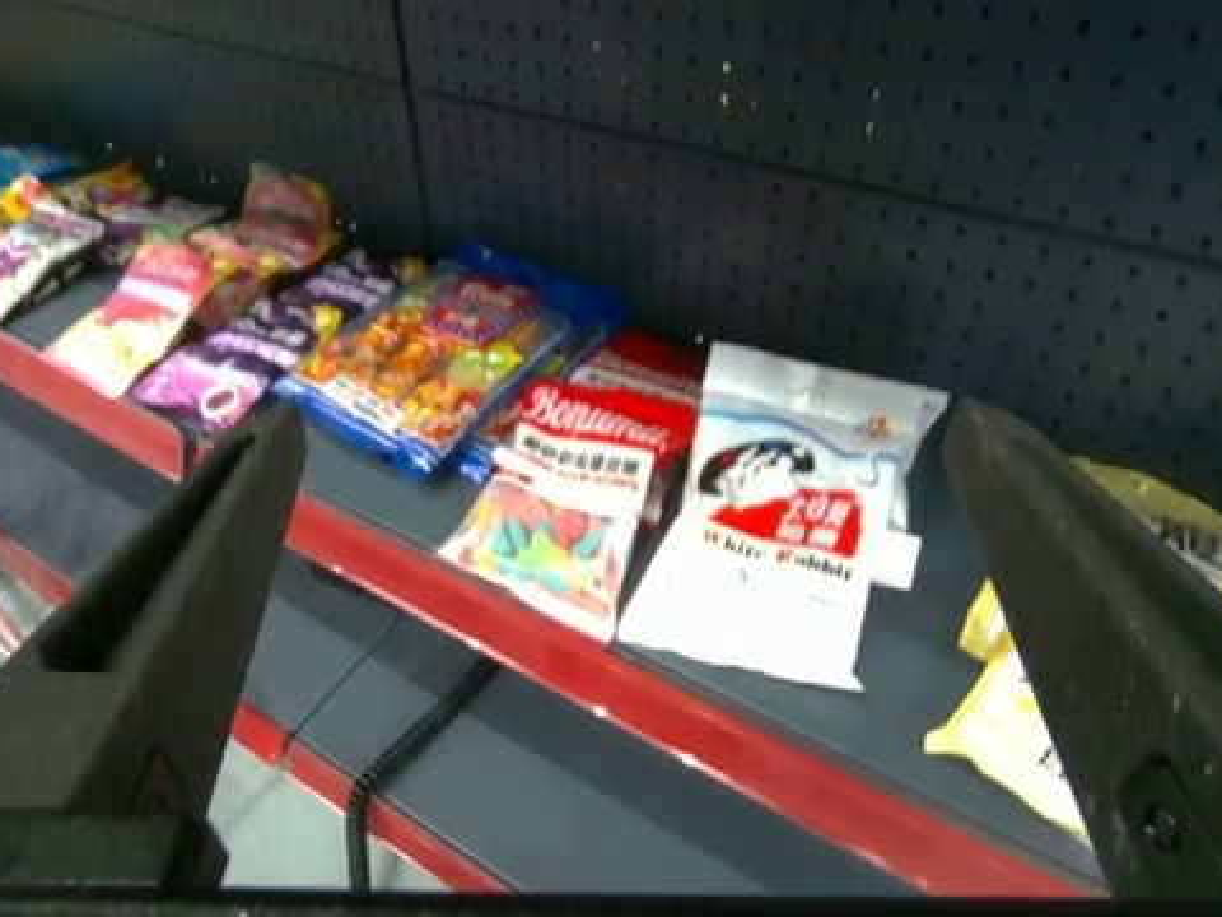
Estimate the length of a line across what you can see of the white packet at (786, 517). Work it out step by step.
Actual size ≈ 13.7 cm
Opposite edges: (687, 493), (914, 549)
Apparent size = sqrt((914 - 687)^2 + (549 - 493)^2) = 234 px
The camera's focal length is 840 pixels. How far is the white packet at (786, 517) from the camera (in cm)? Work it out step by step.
Depth = focal length * actual size / apparent size = 840 * 13.7 / 234 = 49.2 cm
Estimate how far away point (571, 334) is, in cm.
67.5
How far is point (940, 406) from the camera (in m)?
0.579
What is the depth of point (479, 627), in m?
0.537
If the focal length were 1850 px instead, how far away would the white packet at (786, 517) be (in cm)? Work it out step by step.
Depth = focal length * actual size / apparent size = 1850 * 13.7 / 234 = 108.3 cm
